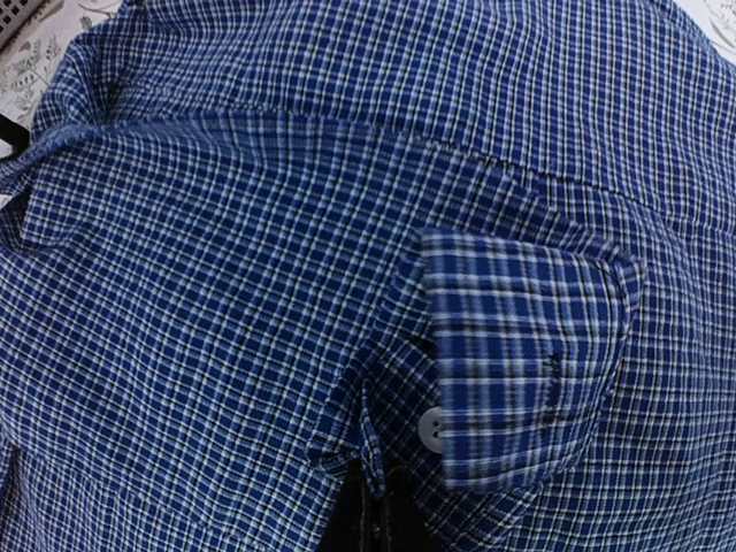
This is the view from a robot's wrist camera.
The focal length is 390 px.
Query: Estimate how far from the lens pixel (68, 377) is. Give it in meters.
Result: ~0.116 m
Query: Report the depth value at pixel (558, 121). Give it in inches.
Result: ~5.2 in
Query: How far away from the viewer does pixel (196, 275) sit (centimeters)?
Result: ~12.7 cm
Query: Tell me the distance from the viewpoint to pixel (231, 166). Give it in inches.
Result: ~5.2 in
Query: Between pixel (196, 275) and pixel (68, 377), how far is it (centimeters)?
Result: ~6.9 cm
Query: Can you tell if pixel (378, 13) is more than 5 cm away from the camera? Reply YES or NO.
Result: YES
